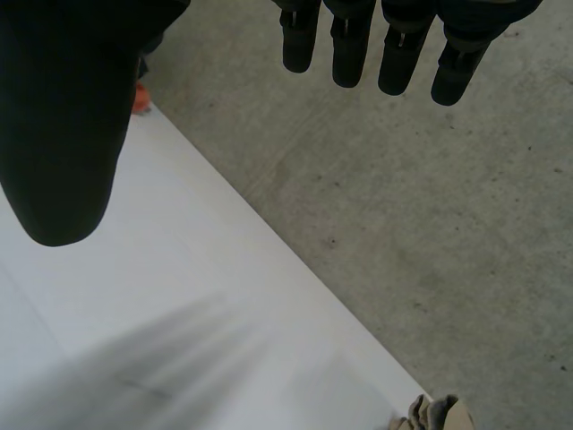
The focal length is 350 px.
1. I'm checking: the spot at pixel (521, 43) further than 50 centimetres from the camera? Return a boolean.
True
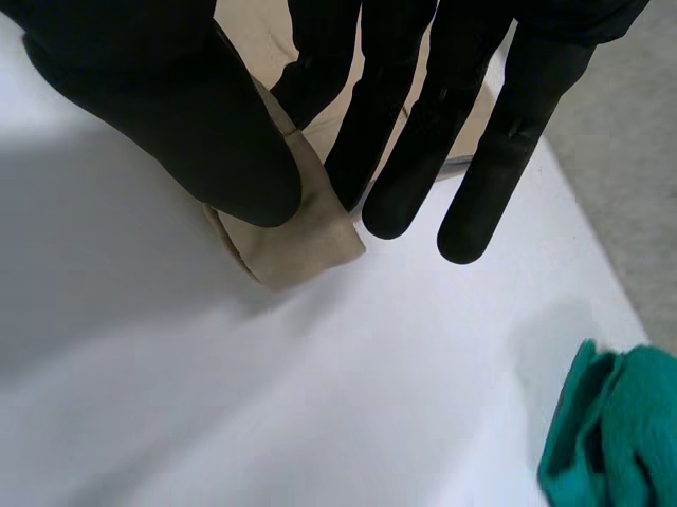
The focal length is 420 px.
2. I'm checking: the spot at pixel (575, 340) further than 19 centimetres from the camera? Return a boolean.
True
